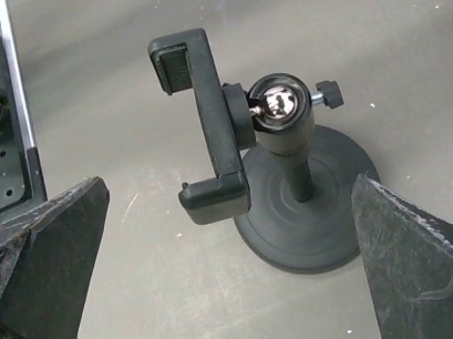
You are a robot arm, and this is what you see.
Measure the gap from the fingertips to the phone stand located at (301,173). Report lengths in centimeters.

11.5

